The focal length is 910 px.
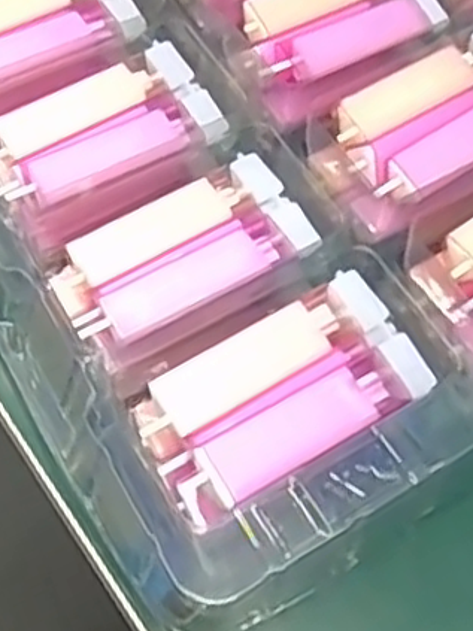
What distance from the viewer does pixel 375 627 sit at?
0.252m

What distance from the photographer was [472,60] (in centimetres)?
30.5

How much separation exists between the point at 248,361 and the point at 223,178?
0.219 ft

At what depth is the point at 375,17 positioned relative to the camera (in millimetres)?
315

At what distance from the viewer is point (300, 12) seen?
313mm

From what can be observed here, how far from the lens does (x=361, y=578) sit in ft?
0.833

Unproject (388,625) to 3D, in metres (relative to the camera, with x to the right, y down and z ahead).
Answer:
(0.040, 0.082, 0.253)

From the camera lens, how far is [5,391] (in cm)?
27.3

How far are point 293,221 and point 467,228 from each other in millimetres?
51

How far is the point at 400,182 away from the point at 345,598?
4.91 inches

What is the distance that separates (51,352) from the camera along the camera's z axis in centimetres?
26.0

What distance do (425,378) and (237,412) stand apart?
5.3cm

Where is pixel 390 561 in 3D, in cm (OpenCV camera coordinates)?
(4.1, 6.6, 25.6)

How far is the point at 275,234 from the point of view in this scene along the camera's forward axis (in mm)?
272

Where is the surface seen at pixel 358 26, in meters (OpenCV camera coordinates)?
(0.043, -0.102, 0.313)

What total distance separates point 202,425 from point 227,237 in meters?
0.062

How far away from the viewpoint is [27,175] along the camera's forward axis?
27.5 cm
